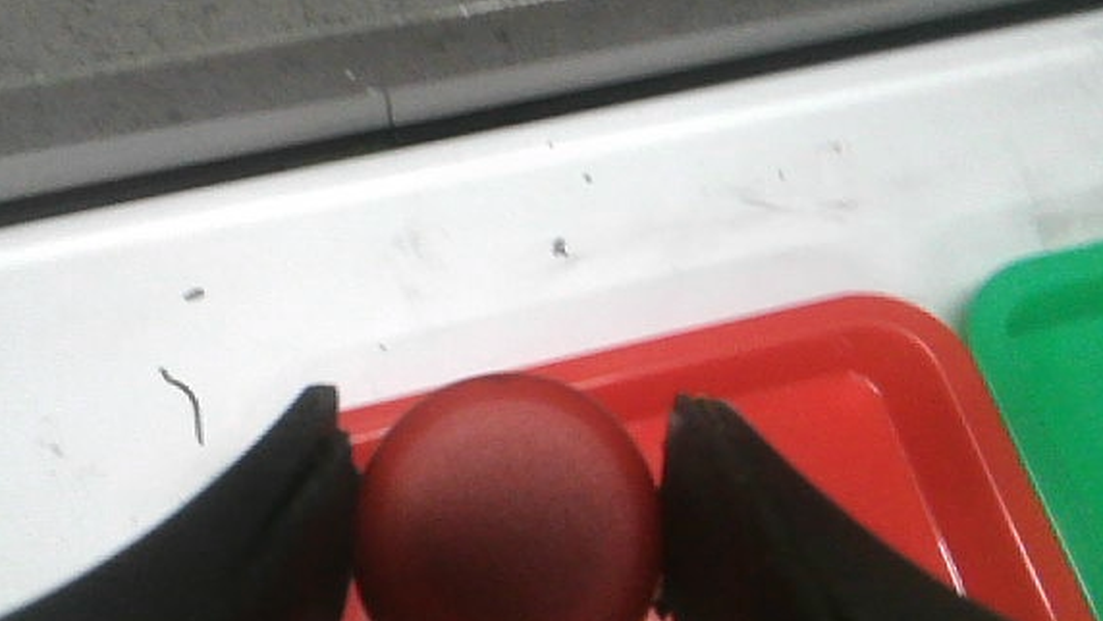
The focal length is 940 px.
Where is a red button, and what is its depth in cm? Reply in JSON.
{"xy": [508, 521], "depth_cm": 11.0}
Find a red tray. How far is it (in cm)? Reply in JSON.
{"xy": [862, 390], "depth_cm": 35.9}
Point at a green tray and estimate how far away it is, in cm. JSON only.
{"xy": [1051, 323], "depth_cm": 37.1}
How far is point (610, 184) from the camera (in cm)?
39.7
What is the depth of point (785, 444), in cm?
35.0
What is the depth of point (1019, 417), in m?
0.34
